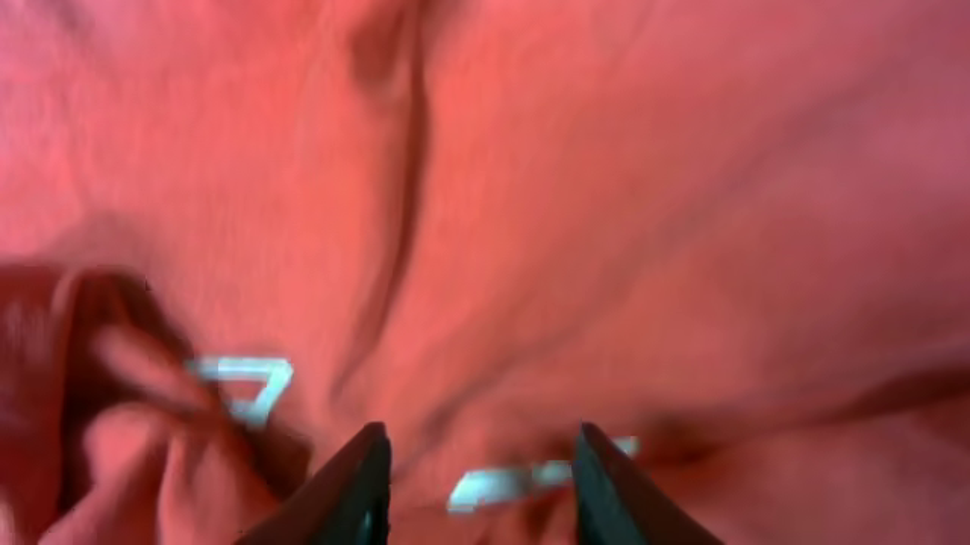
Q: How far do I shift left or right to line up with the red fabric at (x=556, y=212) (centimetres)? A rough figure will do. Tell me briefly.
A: Close to 2 cm right.
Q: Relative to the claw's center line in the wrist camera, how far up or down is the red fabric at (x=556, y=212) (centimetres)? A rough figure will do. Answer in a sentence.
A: Shift 3 cm up to line up.
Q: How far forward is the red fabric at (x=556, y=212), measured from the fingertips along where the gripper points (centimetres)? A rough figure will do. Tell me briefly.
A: Roughly 6 cm.
